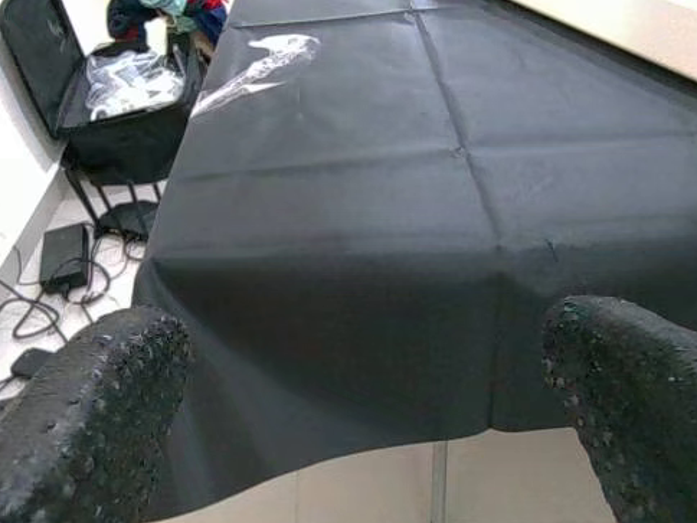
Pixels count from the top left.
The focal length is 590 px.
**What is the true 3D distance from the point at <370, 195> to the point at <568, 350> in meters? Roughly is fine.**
0.21 m

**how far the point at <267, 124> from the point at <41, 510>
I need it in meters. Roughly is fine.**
0.32 m

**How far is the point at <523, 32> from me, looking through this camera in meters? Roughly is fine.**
0.42 m

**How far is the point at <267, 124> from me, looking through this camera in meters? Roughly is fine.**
0.36 m

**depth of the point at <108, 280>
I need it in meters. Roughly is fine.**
1.26 m

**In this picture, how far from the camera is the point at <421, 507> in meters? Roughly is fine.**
0.89 m

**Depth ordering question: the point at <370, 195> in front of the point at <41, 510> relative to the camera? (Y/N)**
N

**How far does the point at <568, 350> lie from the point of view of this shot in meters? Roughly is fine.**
0.10 m

